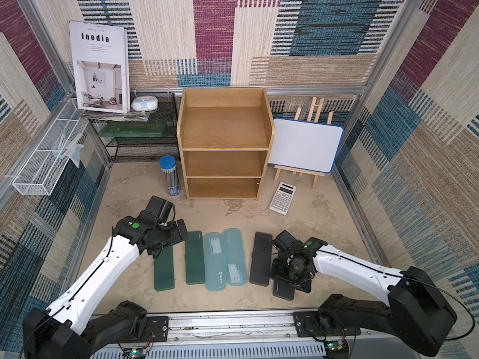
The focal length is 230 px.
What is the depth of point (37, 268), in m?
0.765
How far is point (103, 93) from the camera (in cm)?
82.5
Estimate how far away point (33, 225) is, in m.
0.749
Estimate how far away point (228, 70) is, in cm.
91.8
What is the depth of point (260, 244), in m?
0.916
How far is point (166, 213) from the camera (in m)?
0.629
